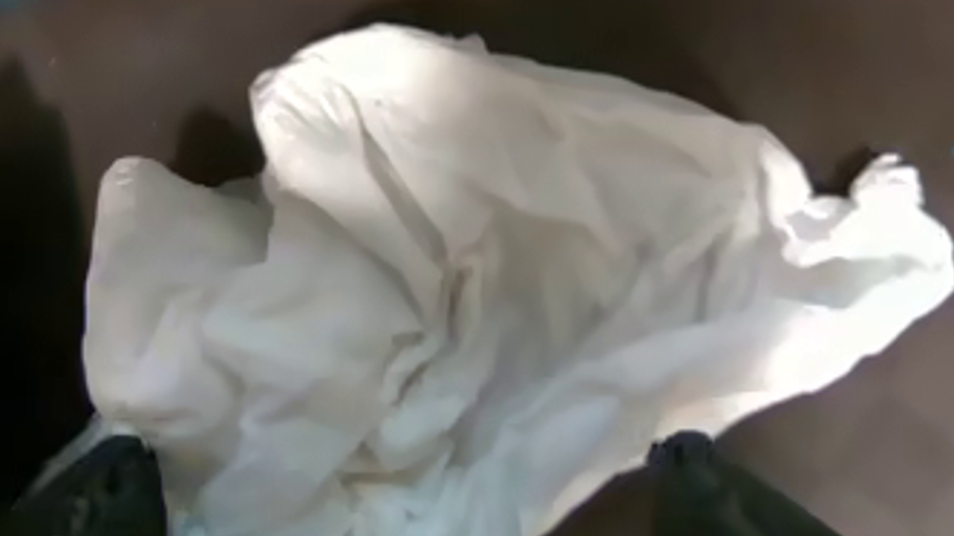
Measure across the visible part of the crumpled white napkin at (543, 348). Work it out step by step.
Physical size: about 9.0 cm
Endpoints: (85, 348), (880, 348)
Apparent size = 880 - 85 = 795 px
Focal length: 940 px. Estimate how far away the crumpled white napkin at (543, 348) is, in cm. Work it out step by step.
Distance from the camera = focal length * physical size / apparent size = 940 * 9.0 / 795 = 10.6 cm
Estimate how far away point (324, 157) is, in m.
0.10
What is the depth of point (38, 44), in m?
0.13
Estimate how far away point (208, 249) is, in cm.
10.5
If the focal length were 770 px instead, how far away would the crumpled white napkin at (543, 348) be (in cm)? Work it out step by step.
Distance from the camera = focal length * physical size / apparent size = 770 * 9.0 / 795 = 8.7 cm
